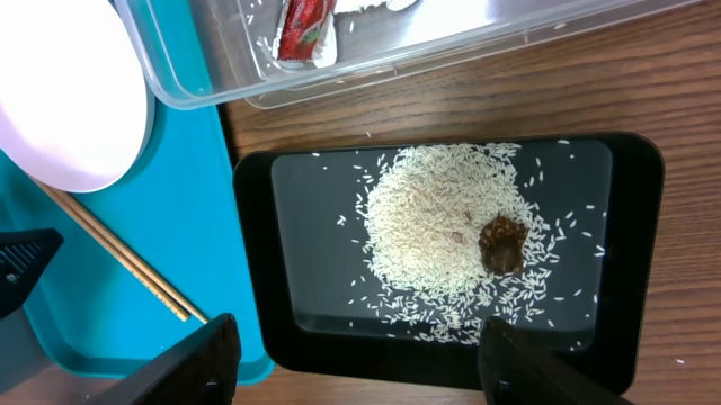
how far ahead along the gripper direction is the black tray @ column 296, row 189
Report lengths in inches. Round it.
around 8in

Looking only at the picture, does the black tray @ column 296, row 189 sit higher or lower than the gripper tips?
higher

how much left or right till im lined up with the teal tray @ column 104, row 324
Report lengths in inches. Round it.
11in to the left

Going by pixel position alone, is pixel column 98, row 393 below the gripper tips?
yes

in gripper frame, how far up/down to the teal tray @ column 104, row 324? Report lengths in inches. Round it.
9in down

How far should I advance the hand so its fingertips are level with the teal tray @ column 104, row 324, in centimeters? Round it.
around 24cm

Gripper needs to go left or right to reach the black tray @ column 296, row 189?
left

